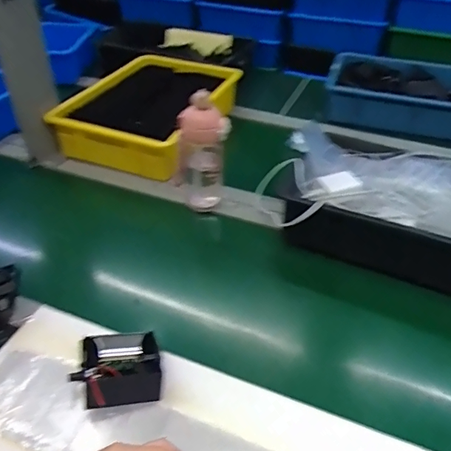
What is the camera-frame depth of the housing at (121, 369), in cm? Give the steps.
Edge pixels: (69, 374), (161, 374)
Actual span parallel to the image plane ≈ 10.6 cm
Span in the image = 161 − 69 = 92 px
Focal length ≈ 440 px
Depth = focal length × actual span ÷ span in the image = 440 × 10.6 ÷ 92 = 50.7 cm
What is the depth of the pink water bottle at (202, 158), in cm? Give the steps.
Edge pixels: (205, 88), (198, 211)
Actual span parallel to the image plane ≈ 21.4 cm
Span in the image = √((205 − 198)² + (211 − 88)²) = 123 px
Depth = focal length × actual span ÷ span in the image = 440 × 21.4 ÷ 123 = 76.6 cm
